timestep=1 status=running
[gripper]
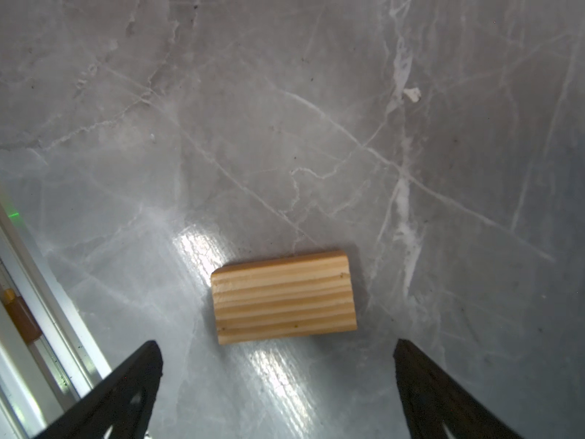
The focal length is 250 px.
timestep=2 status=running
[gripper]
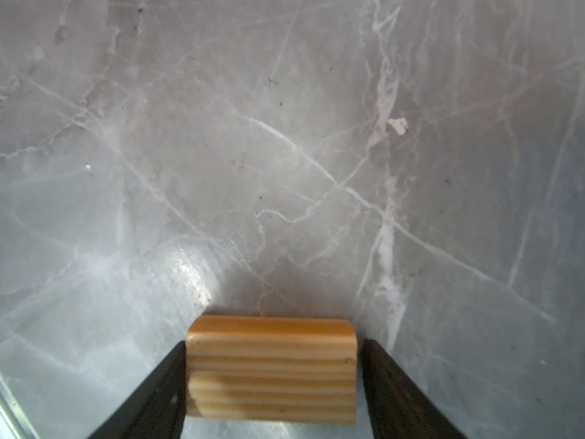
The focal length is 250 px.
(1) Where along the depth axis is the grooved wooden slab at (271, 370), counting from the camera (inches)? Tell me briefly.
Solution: The grooved wooden slab at (271, 370) sits about 3.4 inches away.
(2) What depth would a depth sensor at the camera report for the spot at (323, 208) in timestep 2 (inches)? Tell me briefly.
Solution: Roughly 3.9 inches from the viewpoint.
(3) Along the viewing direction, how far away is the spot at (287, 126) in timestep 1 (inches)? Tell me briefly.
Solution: Around 4.6 inches.
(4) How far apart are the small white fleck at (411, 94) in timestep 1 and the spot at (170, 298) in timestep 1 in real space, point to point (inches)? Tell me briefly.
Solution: Around 5.8 inches.
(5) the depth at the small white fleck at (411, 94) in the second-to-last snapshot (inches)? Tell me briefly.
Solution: Around 4.5 inches.
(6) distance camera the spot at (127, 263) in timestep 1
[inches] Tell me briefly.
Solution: Looks like 4.8 inches.
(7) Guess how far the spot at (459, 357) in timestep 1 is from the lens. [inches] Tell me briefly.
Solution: Close to 4.7 inches.
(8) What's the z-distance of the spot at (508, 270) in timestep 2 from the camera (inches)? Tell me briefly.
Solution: Maybe 3.9 inches.
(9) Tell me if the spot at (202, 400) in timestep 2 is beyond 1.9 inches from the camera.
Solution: Yes.
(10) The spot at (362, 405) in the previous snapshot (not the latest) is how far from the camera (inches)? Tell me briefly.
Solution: The camera is 4.8 inches from the spot at (362, 405) in the previous snapshot (not the latest).
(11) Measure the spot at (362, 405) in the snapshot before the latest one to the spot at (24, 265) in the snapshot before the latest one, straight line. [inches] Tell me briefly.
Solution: Looks like 8.0 inches.
